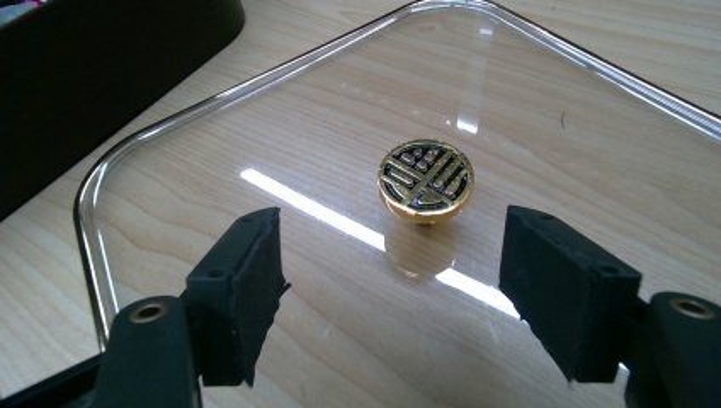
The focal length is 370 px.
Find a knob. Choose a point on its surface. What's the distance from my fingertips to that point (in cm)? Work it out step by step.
Where the fingertips would meet: pixel (389, 225), depth ≈ 11.2 cm
Knob: pixel (425, 179), depth ≈ 12.5 cm
Ahead = object depth − fingertip depth = 12.5 − 11.2 = 1.3 cm
Right of the fingertips ≈ 1.4 cm
Down from the fingertips ≈ -1.5 cm
Distance = √(ahead² + right² + down²) = √(1.3² + 1.4² + (-1.5)²) = 2.4 cm
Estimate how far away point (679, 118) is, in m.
0.165
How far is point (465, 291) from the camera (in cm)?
13.2
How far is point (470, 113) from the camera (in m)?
0.181
